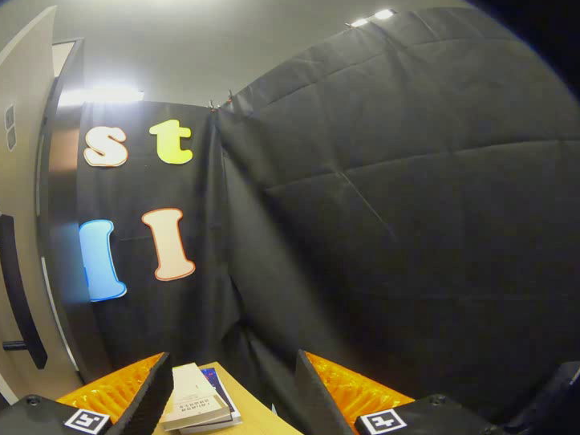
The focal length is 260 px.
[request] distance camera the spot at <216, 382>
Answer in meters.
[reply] It's roughly 0.558 meters from the lens.
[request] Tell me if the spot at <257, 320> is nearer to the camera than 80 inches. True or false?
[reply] true
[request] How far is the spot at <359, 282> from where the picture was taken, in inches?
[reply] Its depth is about 26.2 inches.
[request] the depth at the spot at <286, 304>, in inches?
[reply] Roughly 33.2 inches.
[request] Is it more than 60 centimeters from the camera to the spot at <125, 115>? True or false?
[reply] true
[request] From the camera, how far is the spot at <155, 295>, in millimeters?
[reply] Maybe 806 millimeters.
